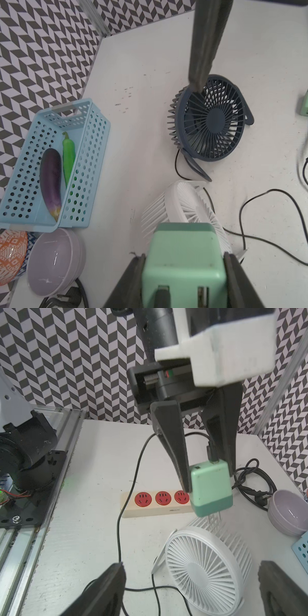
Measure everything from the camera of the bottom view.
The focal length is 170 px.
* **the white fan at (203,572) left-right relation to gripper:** right
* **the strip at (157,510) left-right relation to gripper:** left
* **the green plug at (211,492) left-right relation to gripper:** right
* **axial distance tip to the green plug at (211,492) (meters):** 0.071
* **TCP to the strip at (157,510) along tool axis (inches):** 9.6
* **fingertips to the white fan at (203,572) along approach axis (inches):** 3.7
